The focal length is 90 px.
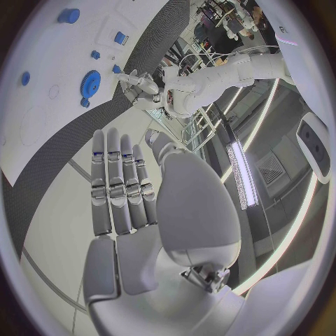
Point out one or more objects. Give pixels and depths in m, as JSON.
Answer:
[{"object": "long bright strip light", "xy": [238, 171], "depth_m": 0.477}]

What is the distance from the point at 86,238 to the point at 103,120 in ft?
3.201

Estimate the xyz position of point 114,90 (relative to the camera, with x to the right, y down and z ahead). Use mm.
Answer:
(-194, -243, 292)

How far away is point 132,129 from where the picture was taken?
1211mm

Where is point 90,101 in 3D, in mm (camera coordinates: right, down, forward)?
(-220, -160, 202)

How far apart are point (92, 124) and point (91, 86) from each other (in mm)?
181

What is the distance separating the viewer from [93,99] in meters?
0.211

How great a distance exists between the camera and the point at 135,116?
4.075ft

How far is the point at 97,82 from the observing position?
0.159 metres

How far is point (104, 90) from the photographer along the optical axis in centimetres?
23.2

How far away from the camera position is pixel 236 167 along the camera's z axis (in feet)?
1.616

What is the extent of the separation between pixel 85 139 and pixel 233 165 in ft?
2.585

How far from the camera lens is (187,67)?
57.2cm

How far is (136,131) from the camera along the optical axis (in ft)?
4.076

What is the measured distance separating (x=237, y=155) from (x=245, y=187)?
17.4cm
